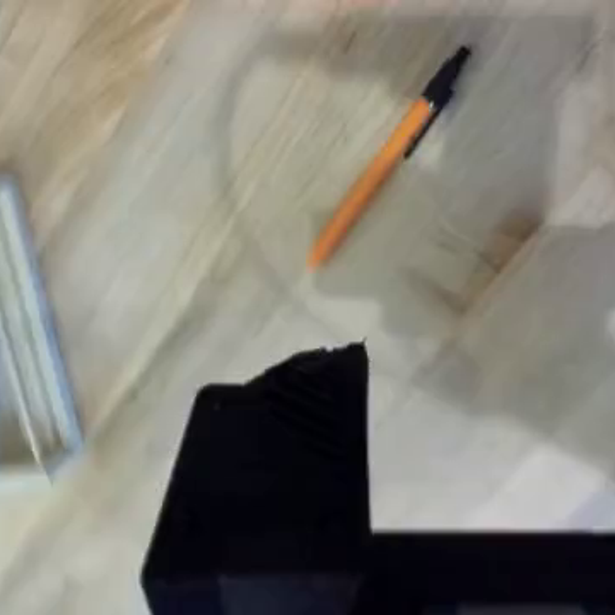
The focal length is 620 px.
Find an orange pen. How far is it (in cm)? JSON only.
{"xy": [426, 110], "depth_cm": 33.8}
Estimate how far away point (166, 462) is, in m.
0.42
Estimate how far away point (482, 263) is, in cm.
36.4
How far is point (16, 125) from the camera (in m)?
0.37
